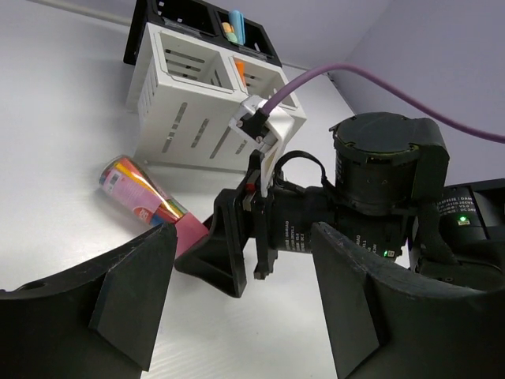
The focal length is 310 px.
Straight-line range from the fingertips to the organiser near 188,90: 20.2cm.
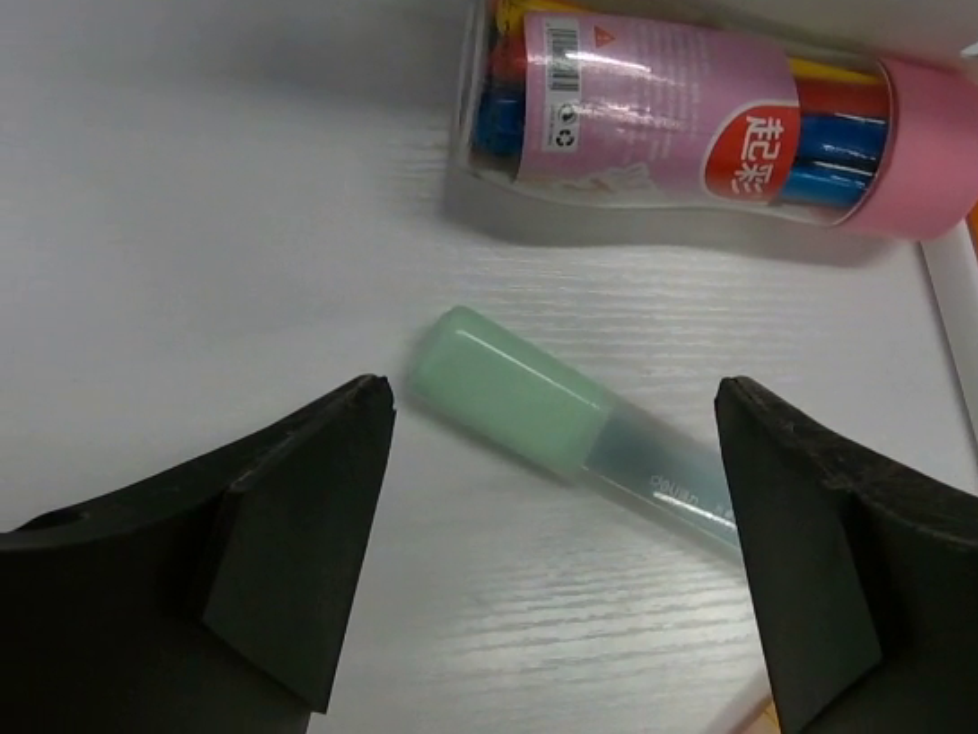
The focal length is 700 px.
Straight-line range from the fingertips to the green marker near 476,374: 2.0cm.
